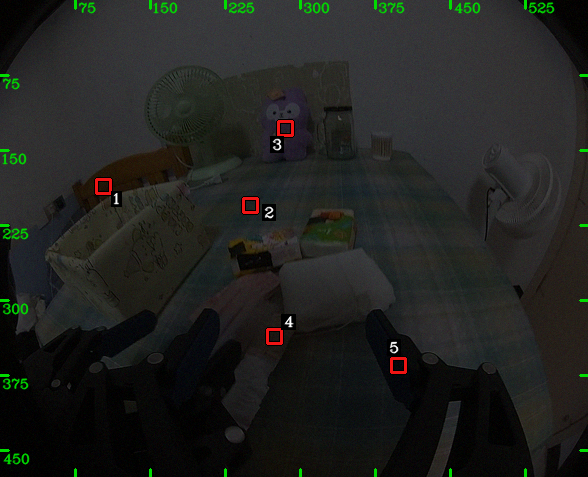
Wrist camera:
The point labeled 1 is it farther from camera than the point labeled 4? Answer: yes
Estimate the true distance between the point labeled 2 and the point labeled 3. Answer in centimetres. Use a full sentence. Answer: The point labeled 2 and the point labeled 3 sit about 28.0 cm from each other.
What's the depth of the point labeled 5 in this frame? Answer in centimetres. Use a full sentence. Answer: The range from the camera to the point labeled 5 is 6.9 cm.
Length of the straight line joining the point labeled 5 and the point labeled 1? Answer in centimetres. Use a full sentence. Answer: In the real scene, the point labeled 5 and the point labeled 1 are separated by 129.8 cm, point to point.
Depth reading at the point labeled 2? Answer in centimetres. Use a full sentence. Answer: The distance from the camera to the point labeled 2 is 37.7 cm.
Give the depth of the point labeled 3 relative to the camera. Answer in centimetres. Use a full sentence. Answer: The camera is separated from the point labeled 3 by 51.8 cm.
